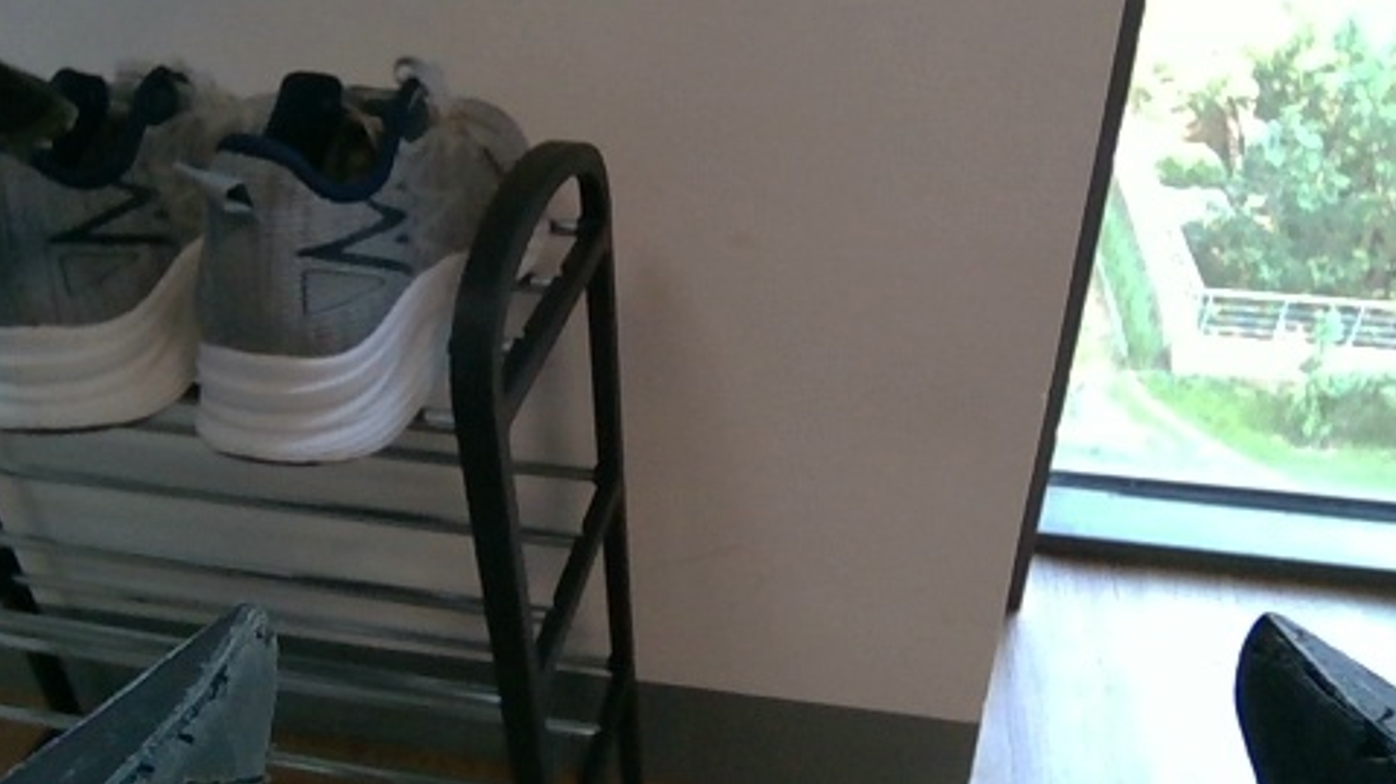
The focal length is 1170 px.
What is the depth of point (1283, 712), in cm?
9.3
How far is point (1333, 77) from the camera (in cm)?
95.5
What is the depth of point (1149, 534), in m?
1.160
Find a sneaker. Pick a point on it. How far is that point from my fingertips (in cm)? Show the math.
Where the fingertips would meet: at (752, 644), depth: about 10.0 cm
Sneaker: at (83, 231), depth: about 41.8 cm
Forward = object depth - fingertip depth = 41.8 - 10.0 = 31.8 cm
Right of the fingertips: about -21.7 cm
Down from the fingertips: about -7.8 cm
Straight-line distance = sqrt(forward^2 + right^2 + down^2) = sqrt(31.8^2 + (-21.7)^2 + (-7.8)^2) = 39.3 cm
